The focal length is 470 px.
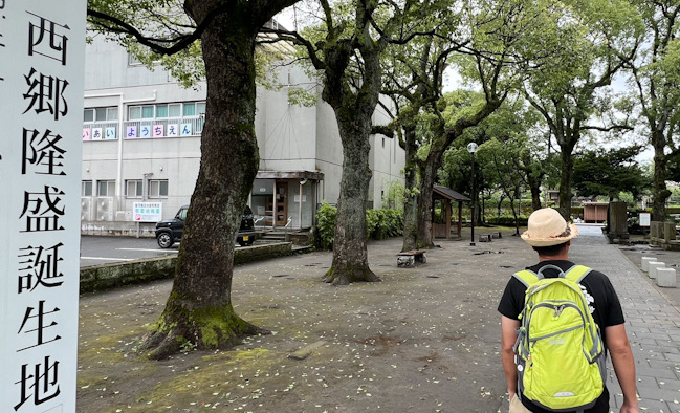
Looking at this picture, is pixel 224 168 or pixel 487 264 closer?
pixel 224 168

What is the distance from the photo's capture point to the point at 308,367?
5592 mm

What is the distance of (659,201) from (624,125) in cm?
564

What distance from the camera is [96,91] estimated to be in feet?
86.4

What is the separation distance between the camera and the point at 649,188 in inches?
1342

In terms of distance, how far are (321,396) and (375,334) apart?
7.50 ft

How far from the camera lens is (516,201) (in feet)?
140

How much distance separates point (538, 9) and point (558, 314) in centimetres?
1415

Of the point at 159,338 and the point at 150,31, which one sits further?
the point at 150,31

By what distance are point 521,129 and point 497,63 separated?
17.7 metres

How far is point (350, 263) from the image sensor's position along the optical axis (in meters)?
11.4

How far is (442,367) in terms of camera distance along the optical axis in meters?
5.47

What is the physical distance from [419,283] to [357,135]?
3873 millimetres

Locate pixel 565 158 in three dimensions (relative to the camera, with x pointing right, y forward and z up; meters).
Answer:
(13.19, 25.83, 2.78)

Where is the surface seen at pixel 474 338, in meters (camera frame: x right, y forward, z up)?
(1.97, 6.66, -1.91)

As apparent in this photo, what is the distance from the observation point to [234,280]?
40.2 ft

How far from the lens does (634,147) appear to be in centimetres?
2990

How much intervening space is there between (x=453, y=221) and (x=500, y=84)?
19.7 meters

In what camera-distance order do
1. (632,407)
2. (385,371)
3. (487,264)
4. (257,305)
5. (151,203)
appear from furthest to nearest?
(151,203) → (487,264) → (257,305) → (385,371) → (632,407)

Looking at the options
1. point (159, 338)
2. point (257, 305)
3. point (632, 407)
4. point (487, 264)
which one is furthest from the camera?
point (487, 264)

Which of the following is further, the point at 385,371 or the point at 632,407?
the point at 385,371

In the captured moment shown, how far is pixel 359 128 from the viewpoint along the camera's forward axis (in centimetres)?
1110

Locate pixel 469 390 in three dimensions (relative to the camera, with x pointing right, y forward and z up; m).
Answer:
(1.37, 4.78, -1.91)
